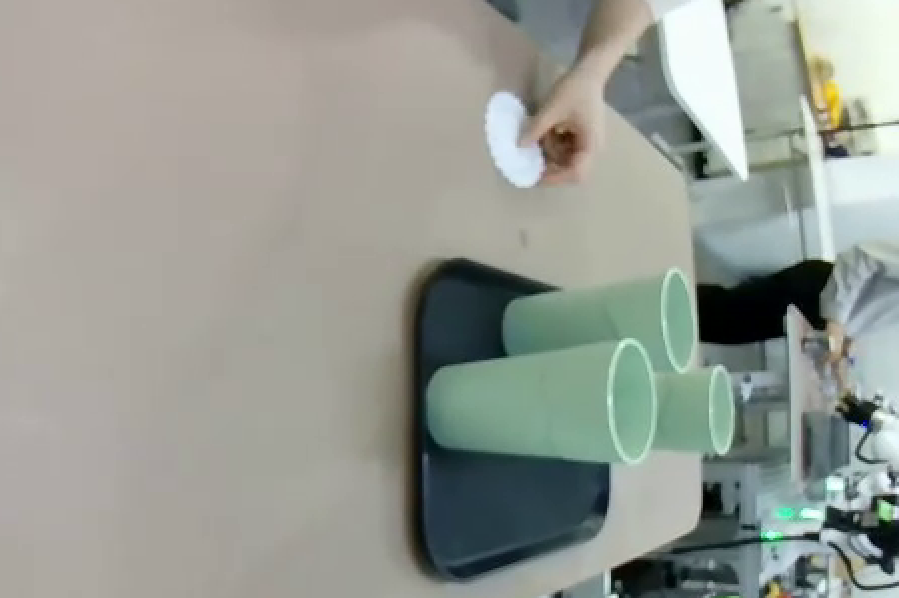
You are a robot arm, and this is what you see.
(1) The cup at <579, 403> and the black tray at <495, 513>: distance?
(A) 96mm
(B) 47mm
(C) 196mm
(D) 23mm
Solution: C
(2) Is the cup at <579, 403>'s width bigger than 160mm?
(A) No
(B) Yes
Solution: A
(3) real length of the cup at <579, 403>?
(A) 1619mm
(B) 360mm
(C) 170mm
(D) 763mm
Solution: C
